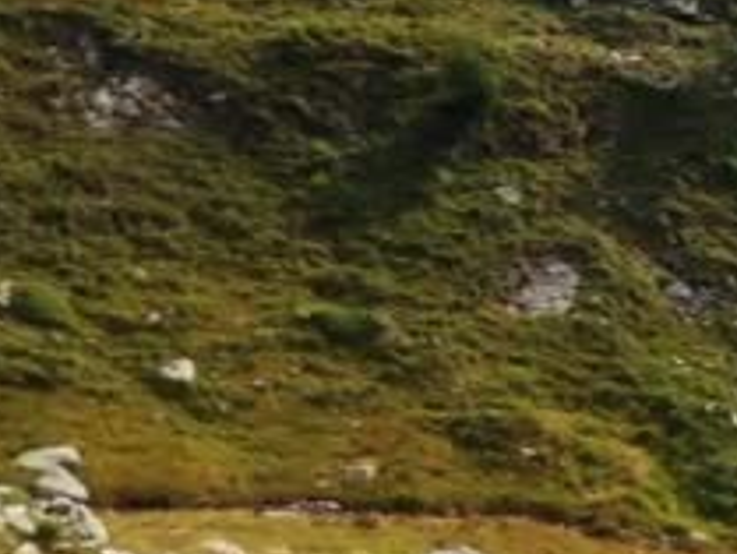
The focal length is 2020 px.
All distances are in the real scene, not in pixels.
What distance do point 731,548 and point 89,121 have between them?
27.0 metres

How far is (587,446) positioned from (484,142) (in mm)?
16872

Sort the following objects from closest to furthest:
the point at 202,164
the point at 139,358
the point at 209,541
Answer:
the point at 209,541, the point at 139,358, the point at 202,164

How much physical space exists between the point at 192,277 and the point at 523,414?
37.8ft

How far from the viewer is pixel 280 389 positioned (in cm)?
5920

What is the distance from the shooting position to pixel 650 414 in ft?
206

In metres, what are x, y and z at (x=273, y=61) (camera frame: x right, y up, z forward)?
(-3.57, 8.04, 75.30)

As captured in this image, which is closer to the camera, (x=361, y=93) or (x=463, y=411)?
(x=463, y=411)

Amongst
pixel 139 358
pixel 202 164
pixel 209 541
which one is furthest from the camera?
pixel 202 164

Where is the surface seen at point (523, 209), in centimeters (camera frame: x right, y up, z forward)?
(541, 235, 7105)

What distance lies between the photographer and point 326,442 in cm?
5724

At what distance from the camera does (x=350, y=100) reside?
74.3 meters

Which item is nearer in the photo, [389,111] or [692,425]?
[692,425]

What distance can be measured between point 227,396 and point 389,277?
9.95 m

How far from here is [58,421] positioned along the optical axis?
5463cm

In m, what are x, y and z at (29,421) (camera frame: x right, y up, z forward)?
(-9.21, -3.93, 54.44)

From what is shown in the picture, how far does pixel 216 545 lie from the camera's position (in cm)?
4004

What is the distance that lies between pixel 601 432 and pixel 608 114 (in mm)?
19036

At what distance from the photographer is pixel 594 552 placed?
53637mm

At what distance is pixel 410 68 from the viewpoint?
76.0m

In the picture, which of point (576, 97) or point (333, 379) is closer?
point (333, 379)

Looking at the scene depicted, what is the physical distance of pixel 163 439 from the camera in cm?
5523

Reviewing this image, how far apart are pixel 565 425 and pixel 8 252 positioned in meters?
18.0
